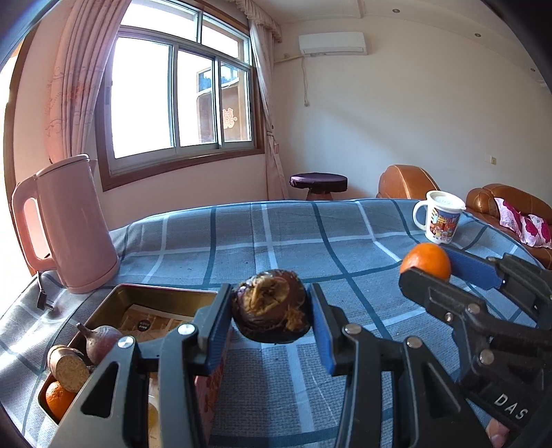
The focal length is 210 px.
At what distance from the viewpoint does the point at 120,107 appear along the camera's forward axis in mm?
834

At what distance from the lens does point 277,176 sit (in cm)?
239.8

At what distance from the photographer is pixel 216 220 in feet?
1.338

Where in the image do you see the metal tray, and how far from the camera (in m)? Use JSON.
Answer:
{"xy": [155, 296], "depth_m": 0.219}

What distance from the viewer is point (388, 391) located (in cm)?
12.5

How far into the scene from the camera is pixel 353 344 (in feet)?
0.227

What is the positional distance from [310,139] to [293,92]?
0.649 m

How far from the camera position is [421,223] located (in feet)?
1.321

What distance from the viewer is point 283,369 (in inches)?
6.53

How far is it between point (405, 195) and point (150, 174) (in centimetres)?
157.9

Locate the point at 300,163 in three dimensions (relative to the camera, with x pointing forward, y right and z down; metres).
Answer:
(2.510, 0.384, -0.898)

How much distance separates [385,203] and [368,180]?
2.119m

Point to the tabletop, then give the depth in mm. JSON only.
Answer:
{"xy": [276, 241], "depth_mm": 384}

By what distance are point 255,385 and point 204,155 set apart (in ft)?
5.274

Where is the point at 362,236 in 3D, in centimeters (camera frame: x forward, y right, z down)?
(39.4, 18.5, 0.1)

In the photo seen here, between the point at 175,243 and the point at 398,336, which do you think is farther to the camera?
the point at 175,243

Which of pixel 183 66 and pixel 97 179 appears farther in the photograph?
pixel 183 66

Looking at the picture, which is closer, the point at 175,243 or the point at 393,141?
the point at 175,243

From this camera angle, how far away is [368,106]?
6.166 feet
